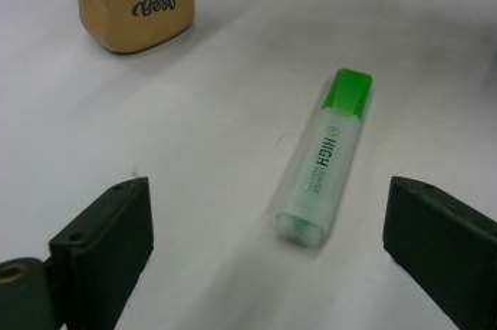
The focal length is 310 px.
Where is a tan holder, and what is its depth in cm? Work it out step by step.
Location: (137, 22)
Edges: (84, 27), (188, 27)
Size in the image = 188 − 84 = 104 px
True size ≈ 7.4 cm
Depth = focal length × true size ÷ size in the image = 310 × 7.4 ÷ 104 = 22.1 cm
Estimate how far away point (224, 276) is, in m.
0.141
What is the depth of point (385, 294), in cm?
13.6
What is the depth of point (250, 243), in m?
0.149
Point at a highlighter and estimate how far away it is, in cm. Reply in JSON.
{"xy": [328, 154], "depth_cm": 16.0}
